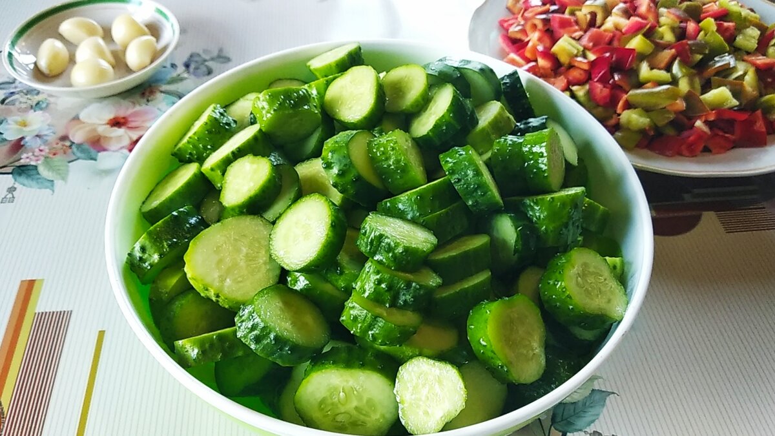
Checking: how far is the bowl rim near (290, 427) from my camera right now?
Roughly 35.7 centimeters.
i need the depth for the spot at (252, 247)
Roughly 41.6 centimeters.
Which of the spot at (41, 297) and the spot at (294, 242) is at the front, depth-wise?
The spot at (294, 242).
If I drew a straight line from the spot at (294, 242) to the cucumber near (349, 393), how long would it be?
Roughly 7.7 centimeters.
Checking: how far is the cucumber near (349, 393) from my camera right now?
Roughly 37.3 centimeters.
